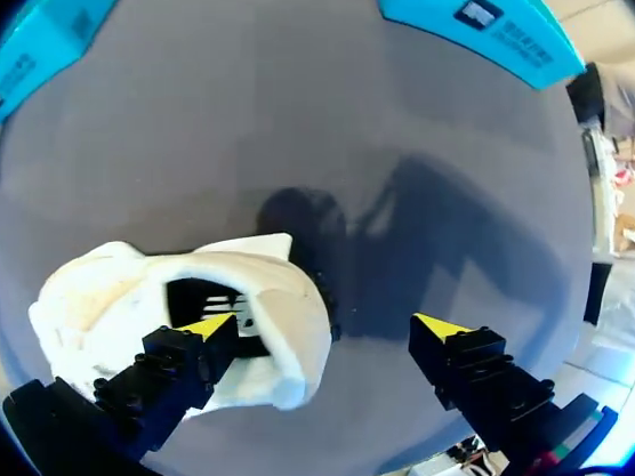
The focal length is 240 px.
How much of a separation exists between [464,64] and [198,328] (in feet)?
1.266

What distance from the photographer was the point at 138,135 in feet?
0.521

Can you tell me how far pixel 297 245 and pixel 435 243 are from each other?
0.131 m

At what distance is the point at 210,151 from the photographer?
0.567ft

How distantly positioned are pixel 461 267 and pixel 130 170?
33.6 centimetres

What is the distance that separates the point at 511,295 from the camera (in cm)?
24.0

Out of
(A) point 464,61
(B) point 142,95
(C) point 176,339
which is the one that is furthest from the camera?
(A) point 464,61

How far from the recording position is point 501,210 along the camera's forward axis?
228 millimetres

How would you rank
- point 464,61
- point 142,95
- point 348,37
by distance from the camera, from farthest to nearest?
point 464,61 → point 348,37 → point 142,95

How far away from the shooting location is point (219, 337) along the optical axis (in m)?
0.095

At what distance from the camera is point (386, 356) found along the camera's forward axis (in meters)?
0.210

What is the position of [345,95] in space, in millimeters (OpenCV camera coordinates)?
(24, -129, 189)

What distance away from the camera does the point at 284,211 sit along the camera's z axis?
0.187 metres

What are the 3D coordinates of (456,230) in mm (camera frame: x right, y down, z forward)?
(141, -7, 215)

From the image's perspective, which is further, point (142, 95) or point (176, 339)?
point (142, 95)

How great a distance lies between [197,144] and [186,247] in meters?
0.085

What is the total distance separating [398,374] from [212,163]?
267mm

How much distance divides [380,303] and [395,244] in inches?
2.12

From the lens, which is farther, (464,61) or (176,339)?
(464,61)

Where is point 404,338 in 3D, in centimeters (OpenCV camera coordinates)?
(8.5, 10.0, 21.2)

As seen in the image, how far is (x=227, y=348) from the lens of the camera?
0.101 meters

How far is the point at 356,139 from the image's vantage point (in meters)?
0.193

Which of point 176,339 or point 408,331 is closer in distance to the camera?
point 176,339
